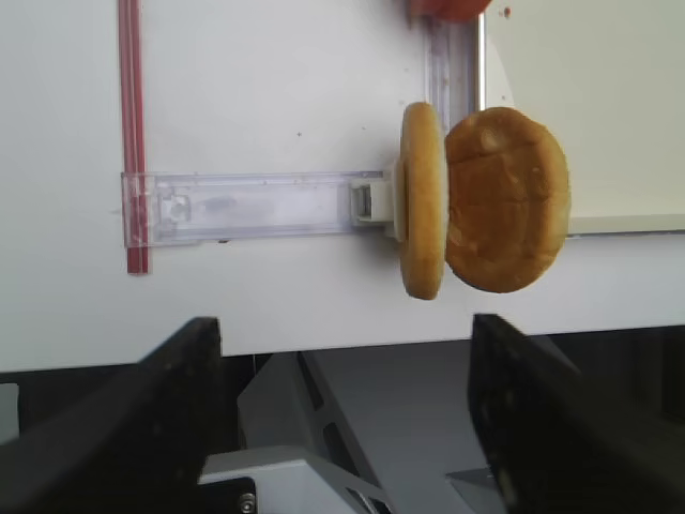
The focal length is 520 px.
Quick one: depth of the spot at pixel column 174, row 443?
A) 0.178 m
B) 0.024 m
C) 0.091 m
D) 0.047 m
C
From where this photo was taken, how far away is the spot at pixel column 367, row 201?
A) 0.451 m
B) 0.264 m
B
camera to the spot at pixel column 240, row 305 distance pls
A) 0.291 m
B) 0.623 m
A
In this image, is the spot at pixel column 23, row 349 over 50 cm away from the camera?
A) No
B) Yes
A
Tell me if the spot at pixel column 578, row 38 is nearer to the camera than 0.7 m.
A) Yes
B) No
A
